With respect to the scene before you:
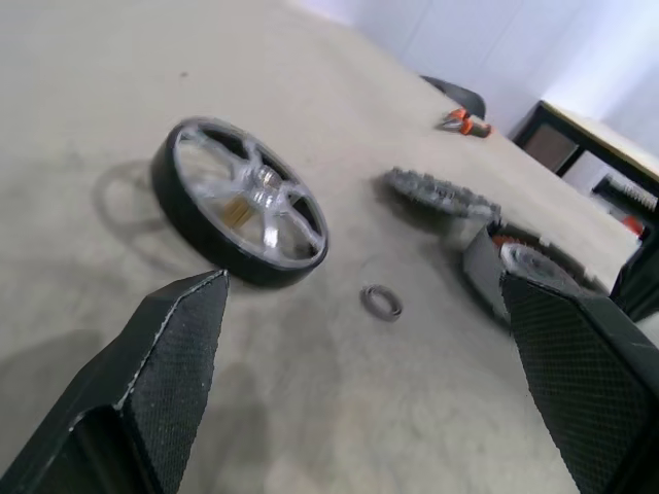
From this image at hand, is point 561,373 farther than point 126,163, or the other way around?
point 126,163

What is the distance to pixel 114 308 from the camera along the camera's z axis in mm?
127

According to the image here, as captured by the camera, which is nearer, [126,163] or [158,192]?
[158,192]

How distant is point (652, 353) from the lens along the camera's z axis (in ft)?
0.203

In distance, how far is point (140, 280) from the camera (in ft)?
0.459

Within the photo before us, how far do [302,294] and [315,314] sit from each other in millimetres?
11

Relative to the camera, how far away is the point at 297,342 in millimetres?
151

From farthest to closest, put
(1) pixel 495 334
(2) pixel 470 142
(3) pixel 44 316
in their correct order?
(2) pixel 470 142
(1) pixel 495 334
(3) pixel 44 316

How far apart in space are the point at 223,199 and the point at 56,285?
0.222 ft

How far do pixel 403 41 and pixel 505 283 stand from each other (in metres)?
0.951

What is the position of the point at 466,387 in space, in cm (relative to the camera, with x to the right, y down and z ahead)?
(5.9, 5.9, 17.4)

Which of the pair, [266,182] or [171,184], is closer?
[171,184]

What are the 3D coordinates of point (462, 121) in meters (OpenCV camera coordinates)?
(0.179, -0.174, 0.538)

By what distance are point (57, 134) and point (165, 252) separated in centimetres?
8.3

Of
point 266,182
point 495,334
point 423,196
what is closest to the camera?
point 266,182

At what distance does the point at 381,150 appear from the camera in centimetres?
34.6

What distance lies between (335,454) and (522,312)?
0.237ft

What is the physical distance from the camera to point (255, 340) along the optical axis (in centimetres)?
14.3

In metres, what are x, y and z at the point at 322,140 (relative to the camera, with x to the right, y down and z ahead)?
(-0.005, -0.084, 0.306)

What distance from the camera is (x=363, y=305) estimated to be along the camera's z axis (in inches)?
7.26

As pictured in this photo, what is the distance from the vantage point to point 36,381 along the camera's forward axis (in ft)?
0.334

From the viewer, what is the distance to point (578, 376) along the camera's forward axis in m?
0.072
